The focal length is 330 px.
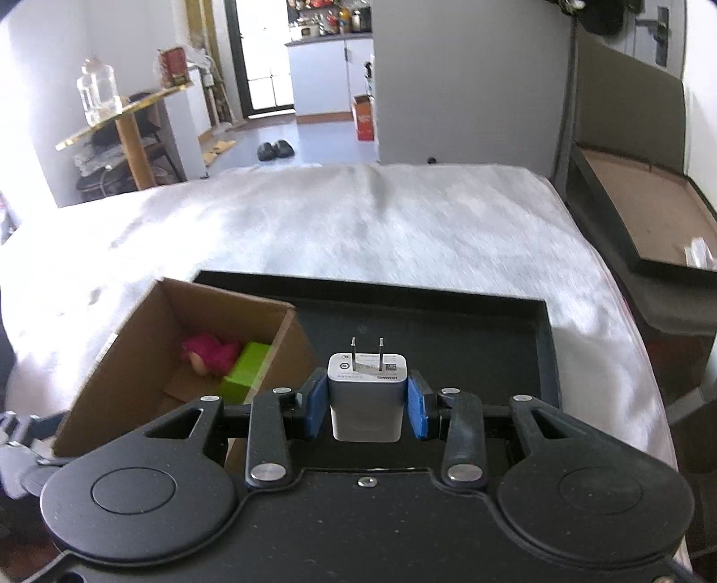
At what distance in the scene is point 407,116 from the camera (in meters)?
1.32

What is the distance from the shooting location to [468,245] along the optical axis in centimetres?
42.6

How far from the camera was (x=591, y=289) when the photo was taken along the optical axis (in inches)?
13.37

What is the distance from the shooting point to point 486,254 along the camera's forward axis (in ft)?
1.35

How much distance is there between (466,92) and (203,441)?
153.6cm

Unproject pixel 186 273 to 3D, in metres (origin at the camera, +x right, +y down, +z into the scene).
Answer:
(-0.260, -0.029, 0.430)

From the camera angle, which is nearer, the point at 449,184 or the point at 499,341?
the point at 499,341

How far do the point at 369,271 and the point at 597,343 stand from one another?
10.99 inches

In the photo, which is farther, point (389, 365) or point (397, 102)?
point (397, 102)

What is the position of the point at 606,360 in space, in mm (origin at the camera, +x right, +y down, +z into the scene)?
(242, 67, 269)

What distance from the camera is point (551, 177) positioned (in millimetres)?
1423

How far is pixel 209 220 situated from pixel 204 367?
36.6cm

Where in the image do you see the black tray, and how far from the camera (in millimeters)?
[493,310], 320 millimeters

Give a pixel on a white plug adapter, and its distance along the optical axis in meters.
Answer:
(366,395), 0.120 meters

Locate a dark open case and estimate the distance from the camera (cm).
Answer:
(637, 215), 44.0 cm

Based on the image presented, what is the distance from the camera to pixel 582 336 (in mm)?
298

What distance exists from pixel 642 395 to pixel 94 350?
62.8cm

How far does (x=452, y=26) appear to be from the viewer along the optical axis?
39.74 inches

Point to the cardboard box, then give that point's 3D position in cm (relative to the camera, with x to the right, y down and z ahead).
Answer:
[135,359], at (-20.2, 5.7, 23.5)

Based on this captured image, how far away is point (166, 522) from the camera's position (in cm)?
3.7

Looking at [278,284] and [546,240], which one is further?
[546,240]
